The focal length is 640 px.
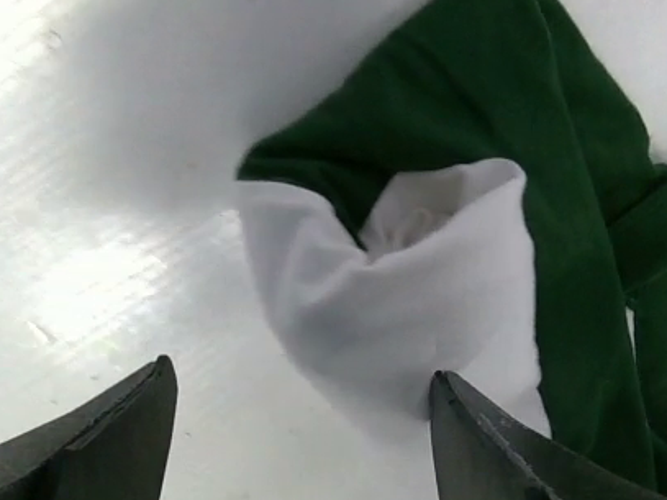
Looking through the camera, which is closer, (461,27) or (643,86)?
(461,27)

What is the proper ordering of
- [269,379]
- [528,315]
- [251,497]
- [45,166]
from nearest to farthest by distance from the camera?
[45,166], [528,315], [269,379], [251,497]

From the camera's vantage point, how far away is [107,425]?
0.332 ft

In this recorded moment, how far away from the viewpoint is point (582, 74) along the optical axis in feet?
0.63

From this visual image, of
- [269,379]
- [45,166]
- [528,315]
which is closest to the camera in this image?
[45,166]

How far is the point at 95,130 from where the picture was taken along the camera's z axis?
17.1cm

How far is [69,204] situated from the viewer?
0.581 feet

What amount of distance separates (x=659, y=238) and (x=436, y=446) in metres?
0.12

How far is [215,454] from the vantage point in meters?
0.23

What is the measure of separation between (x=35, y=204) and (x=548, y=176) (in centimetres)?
14.6

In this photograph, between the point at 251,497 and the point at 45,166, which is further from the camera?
the point at 251,497

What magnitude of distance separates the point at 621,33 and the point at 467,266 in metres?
0.09

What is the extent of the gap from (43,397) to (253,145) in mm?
105

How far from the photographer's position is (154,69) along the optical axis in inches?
6.62

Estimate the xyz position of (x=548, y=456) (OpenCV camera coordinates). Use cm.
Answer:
(3.1, 3.0, 9.2)

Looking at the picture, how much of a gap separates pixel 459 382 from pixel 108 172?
0.359ft

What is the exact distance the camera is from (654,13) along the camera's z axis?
194mm

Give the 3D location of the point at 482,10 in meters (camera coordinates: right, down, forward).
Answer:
(0.040, -0.063, 0.176)

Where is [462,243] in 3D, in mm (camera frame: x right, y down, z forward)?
(33, -1, 165)

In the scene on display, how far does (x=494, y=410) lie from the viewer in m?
0.11

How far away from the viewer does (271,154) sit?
0.593ft

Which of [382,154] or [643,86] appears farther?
[643,86]

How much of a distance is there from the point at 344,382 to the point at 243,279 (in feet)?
0.18
